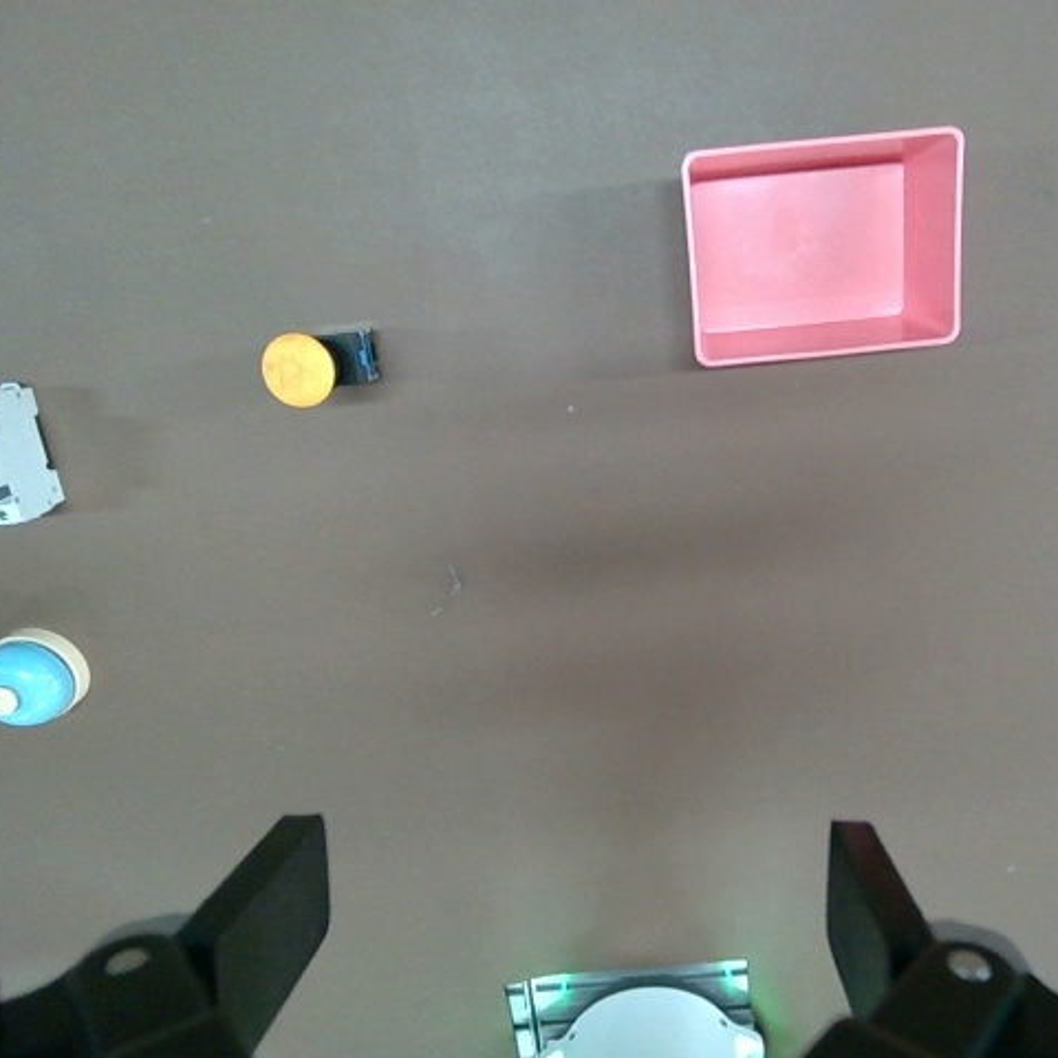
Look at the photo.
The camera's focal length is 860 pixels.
Q: Tell me the width of the yellow button at pixel (296,364) in the real world. Use cm.
A: 4
Q: What's the range from the camera to the yellow button at pixel (296,364)? Use cm.
A: 45
Q: What's the distance from my viewpoint to the pink box at pixel (821,241)? Use cm.
A: 51
